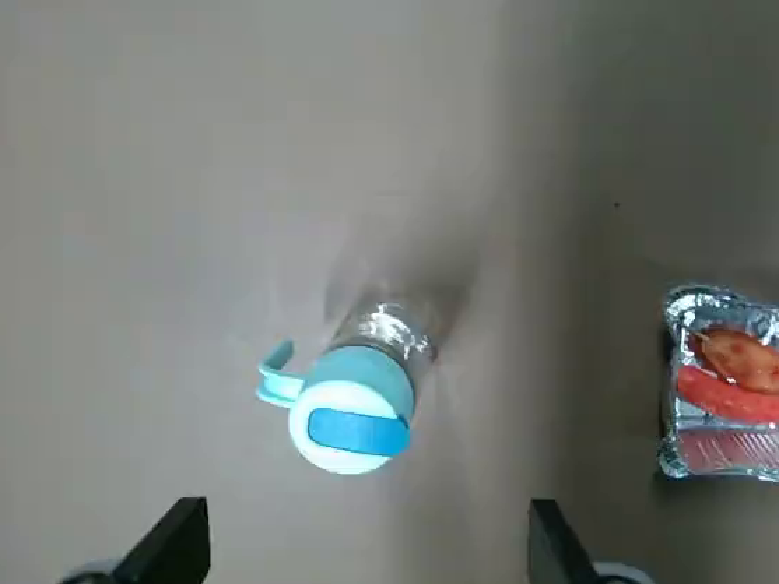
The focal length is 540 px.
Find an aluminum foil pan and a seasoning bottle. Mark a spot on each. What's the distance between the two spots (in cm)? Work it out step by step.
Aluminum foil pan: pixel (755, 403), depth ≈ 45.7 cm
Seasoning bottle: pixel (358, 403), depth ≈ 28.3 cm
Offset in the image plane ≈ 32.4 cm
Depth offset = 45.7 - 28.3 = 17.4 cm
Total distance = sqrt(offset in the image plane^2 + depth offset^2) = sqrt(32.4^2 + 17.4^2) = 36.8 cm
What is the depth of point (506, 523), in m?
0.503
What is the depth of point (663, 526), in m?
0.491
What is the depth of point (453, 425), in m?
0.486
